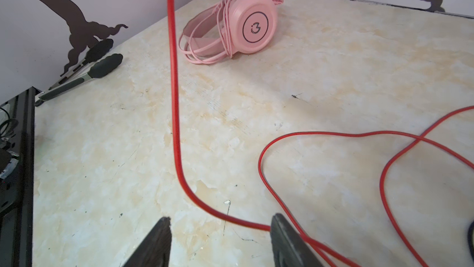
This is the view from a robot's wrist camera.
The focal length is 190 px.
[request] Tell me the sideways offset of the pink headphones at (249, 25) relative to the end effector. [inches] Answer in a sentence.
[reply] The left-right offset of the pink headphones at (249, 25) with respect to the end effector is 2.3 inches right.
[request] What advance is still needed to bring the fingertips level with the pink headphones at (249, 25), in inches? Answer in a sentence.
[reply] Looking down the gripper's axis, the fingertips are behind the pink headphones at (249, 25) by 12.3 inches.
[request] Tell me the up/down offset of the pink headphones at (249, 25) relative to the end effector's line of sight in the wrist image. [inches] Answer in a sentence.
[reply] To line the gripper up with the pink headphones at (249, 25) in its own frame, it must move 2.9 inches up.
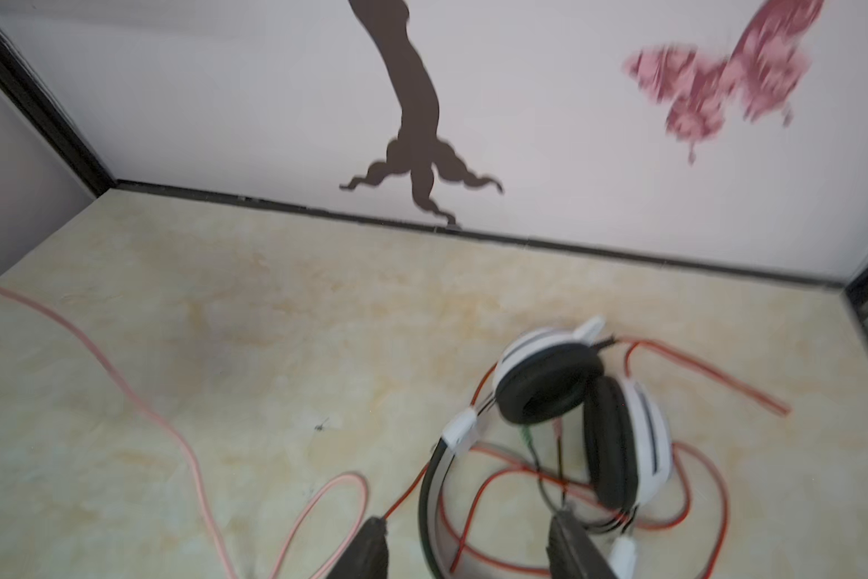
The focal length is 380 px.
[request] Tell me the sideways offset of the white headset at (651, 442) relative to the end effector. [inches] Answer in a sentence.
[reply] The left-right offset of the white headset at (651, 442) with respect to the end effector is 5.4 inches right.
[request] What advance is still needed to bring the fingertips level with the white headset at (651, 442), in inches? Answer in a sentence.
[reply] Looking down the gripper's axis, the fingertips are behind the white headset at (651, 442) by 5.6 inches.
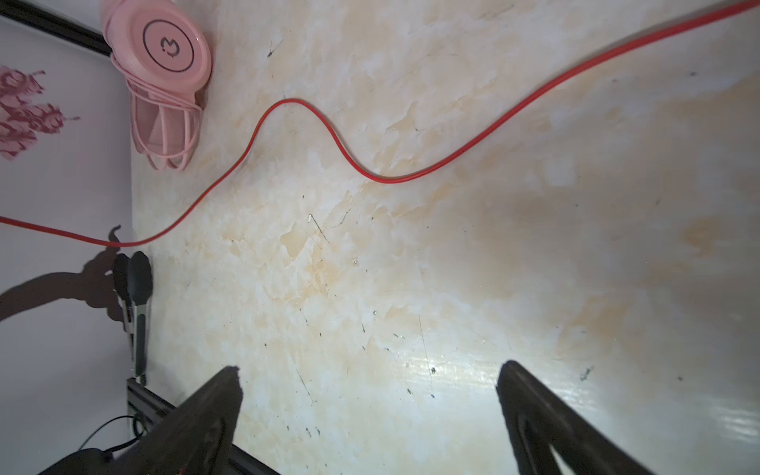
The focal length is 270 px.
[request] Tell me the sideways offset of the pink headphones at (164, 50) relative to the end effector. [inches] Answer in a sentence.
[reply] The left-right offset of the pink headphones at (164, 50) with respect to the end effector is 9.6 inches left.
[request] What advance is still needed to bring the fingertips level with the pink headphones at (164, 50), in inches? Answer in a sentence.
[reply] Looking down the gripper's axis, the fingertips are behind the pink headphones at (164, 50) by 12.5 inches.
